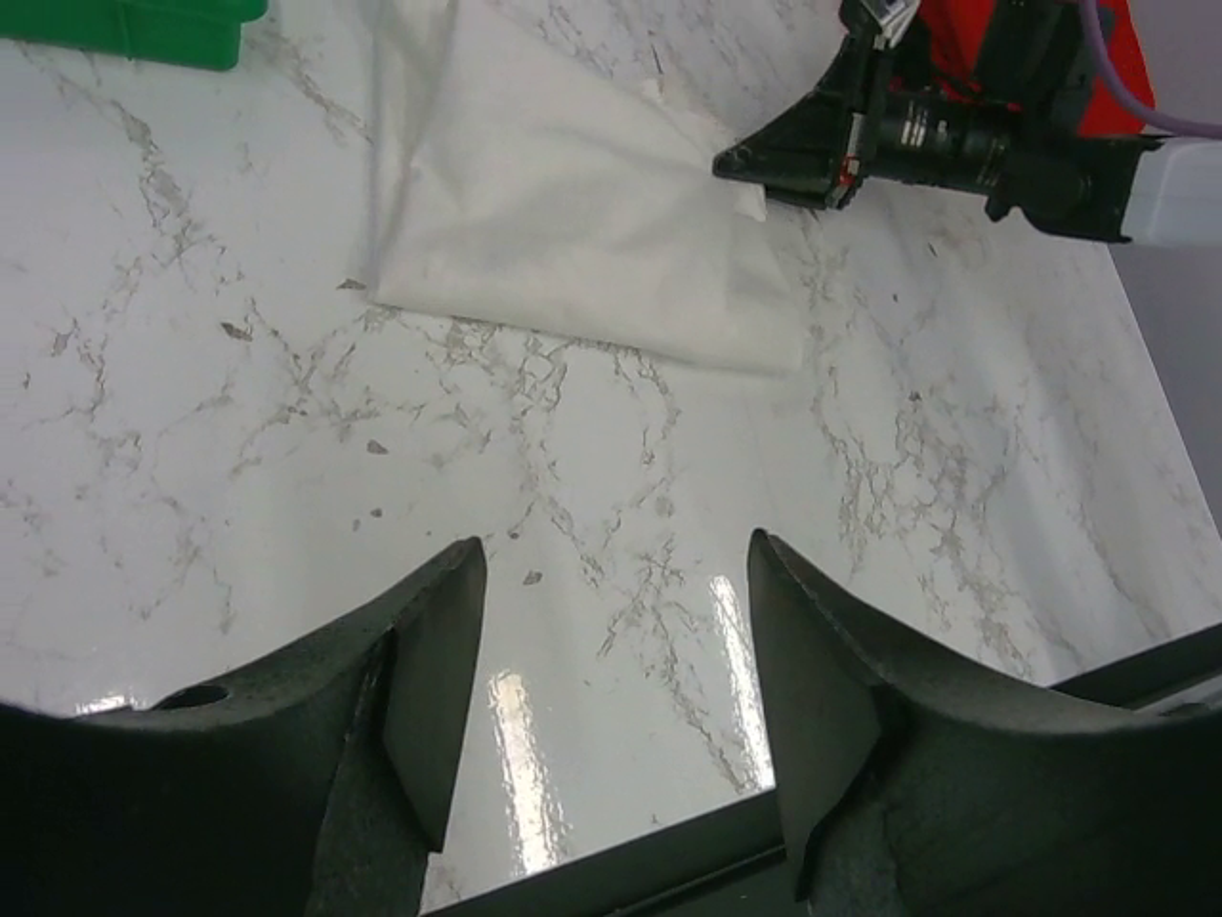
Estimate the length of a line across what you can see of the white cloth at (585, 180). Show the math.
Real size: about 27.0 cm
Edge pixels: (376, 142), (763, 214)
Size in pixels = sqrt((763 - 376)^2 + (214 - 142)^2) = 394 px
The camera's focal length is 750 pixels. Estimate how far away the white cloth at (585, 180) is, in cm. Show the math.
Depth = focal length * real size / size in pixels = 750 * 27.0 / 394 = 51.4 cm
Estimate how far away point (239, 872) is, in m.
0.060
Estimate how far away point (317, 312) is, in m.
0.386
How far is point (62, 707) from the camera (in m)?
0.295
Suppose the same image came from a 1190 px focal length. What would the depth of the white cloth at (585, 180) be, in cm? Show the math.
Depth = focal length * real size / size in pixels = 1190 * 27.0 / 394 = 81.5 cm
